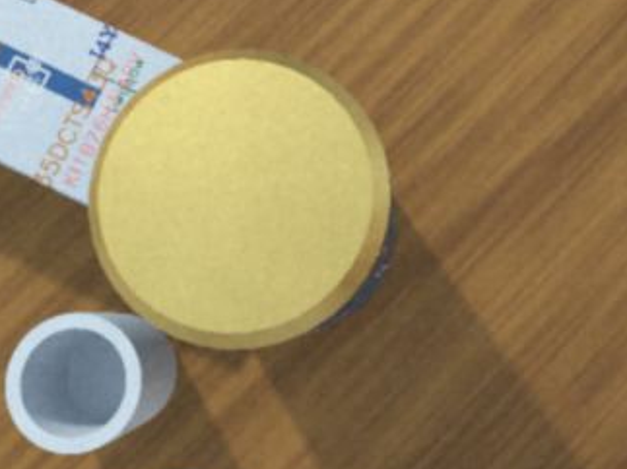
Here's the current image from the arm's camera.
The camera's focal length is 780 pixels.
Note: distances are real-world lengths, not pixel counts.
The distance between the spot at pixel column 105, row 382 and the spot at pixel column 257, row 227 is 13 cm.
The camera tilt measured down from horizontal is 82 deg.
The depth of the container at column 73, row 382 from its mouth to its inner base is 3 cm.
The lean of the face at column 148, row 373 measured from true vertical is 1 deg.
